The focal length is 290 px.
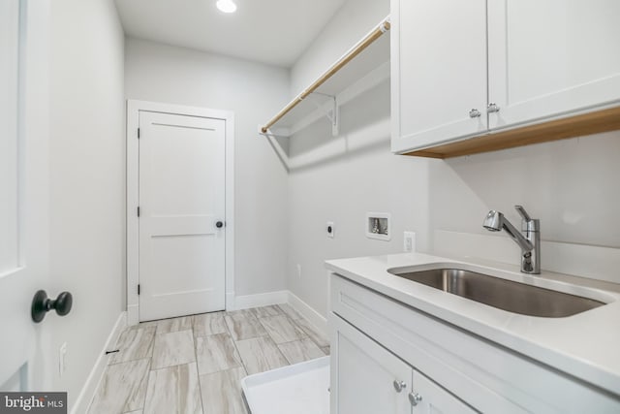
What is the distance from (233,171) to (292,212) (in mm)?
751

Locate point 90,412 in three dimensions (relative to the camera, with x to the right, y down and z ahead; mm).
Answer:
(-1168, 1093, 1542)

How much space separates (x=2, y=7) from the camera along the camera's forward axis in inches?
20.3

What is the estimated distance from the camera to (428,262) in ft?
3.98

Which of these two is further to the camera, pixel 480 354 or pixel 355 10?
pixel 355 10

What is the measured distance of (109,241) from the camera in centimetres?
220

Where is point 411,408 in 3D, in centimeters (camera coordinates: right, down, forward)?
(29, 57, 82)

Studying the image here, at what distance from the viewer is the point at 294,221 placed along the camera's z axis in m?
3.07

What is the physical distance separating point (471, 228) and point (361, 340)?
686 millimetres

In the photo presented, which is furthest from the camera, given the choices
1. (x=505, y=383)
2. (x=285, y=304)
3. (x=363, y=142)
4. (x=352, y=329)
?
(x=285, y=304)

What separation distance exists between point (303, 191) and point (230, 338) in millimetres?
1454

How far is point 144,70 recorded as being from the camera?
8.86 feet

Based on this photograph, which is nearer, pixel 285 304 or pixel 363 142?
pixel 363 142

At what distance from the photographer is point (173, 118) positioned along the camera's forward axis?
2.79 m

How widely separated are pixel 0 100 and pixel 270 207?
269 cm

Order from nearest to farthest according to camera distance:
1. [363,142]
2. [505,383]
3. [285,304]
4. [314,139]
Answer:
[505,383]
[363,142]
[314,139]
[285,304]

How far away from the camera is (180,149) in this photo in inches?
111

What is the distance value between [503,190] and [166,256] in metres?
2.76

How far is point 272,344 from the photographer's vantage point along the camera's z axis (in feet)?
7.44

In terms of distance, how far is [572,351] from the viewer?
0.49m

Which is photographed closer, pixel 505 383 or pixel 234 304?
pixel 505 383

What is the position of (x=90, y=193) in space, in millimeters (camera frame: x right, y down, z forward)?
(-1289, -80, 1701)

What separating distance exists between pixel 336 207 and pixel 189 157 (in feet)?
5.21
